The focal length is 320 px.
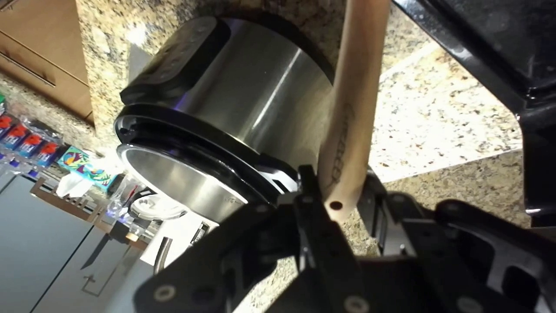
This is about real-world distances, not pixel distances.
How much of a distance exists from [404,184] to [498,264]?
1.507 ft

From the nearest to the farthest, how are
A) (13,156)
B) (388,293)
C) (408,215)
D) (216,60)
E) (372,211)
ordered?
(388,293)
(408,215)
(372,211)
(216,60)
(13,156)

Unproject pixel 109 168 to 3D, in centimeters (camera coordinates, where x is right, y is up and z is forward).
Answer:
(-74.6, -4.7, 139.5)

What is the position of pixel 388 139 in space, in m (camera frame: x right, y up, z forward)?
(0.165, 0.027, 0.484)

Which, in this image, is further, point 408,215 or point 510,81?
point 510,81

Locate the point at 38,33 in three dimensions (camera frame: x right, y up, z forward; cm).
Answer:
(-88.8, 45.5, 117.0)

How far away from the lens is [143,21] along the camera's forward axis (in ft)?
1.615

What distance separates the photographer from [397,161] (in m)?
0.520

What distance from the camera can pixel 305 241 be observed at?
0.099 m

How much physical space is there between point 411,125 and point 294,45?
205 mm

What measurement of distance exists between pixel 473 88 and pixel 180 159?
1.051 feet

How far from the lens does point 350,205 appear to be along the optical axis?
14.9cm

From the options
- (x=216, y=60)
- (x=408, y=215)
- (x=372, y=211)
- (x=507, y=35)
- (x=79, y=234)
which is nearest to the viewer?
(x=408, y=215)

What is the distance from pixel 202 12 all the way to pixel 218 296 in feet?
1.385

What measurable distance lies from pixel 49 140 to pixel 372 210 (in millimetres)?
1590

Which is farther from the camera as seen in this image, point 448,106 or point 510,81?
point 448,106

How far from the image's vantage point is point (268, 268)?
0.402ft

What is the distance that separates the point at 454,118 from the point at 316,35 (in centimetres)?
19.9

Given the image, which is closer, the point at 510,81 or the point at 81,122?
the point at 510,81

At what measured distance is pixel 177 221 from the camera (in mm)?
1414

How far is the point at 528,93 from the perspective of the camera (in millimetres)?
266

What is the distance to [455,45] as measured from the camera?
25.2cm

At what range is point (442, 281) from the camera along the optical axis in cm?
7.6
